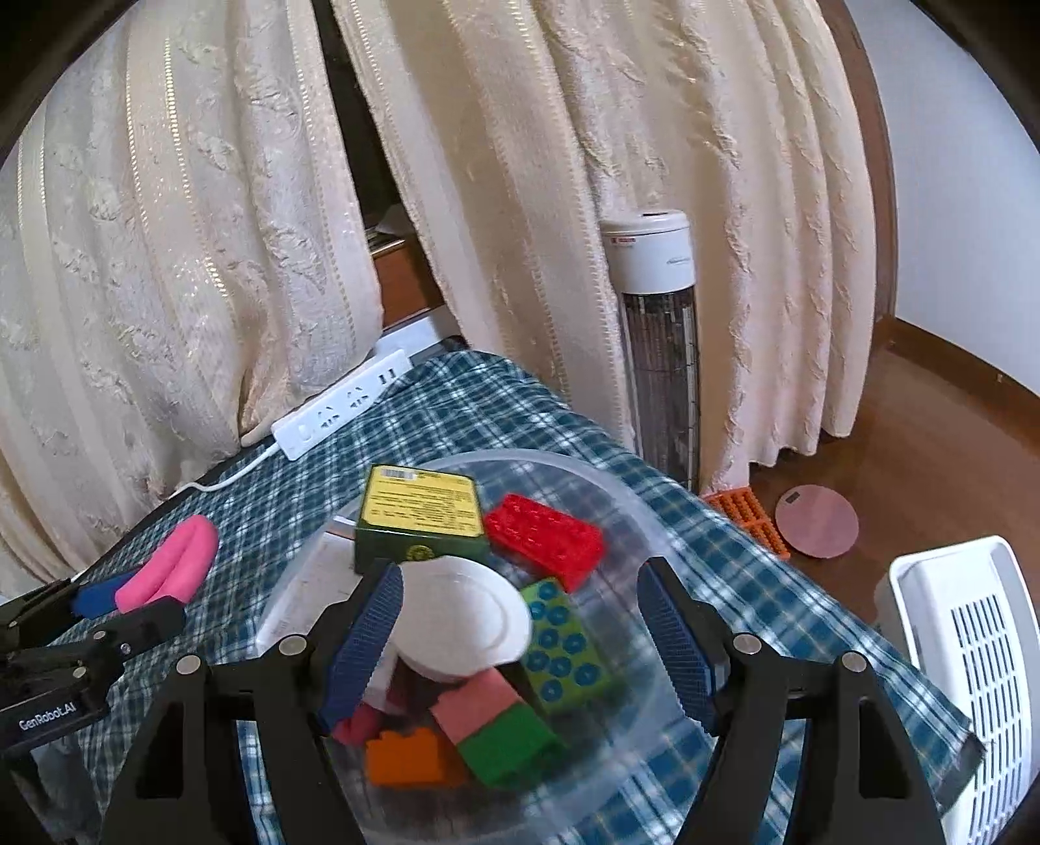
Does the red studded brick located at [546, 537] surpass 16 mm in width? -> Yes
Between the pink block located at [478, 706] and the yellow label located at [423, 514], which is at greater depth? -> The yellow label.
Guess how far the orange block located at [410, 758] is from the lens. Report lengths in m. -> Its depth is about 0.11 m.
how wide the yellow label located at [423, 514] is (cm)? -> roughly 6 cm
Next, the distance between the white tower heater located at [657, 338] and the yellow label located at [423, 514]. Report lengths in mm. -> Looks like 441 mm.
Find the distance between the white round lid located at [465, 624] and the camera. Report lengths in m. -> About 0.15 m.
